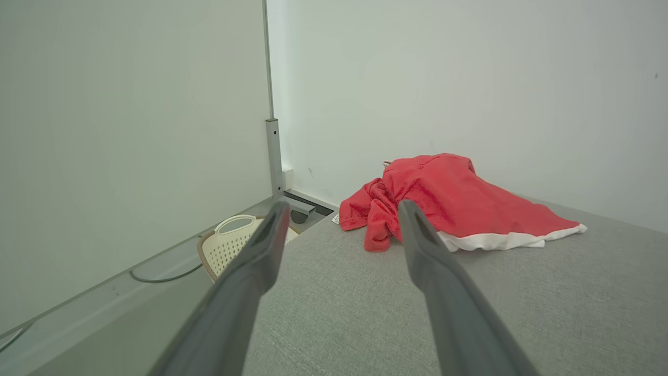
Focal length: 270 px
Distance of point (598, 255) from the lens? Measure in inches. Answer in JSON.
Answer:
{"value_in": 12.3}
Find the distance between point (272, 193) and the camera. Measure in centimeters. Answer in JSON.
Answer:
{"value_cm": 105.0}
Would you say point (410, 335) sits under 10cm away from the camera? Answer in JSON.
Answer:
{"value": false}
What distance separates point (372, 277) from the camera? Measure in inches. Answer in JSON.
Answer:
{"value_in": 12.0}
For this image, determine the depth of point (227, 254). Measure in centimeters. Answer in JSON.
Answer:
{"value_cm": 75.3}
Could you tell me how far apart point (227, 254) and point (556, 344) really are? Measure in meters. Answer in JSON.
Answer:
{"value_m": 0.735}
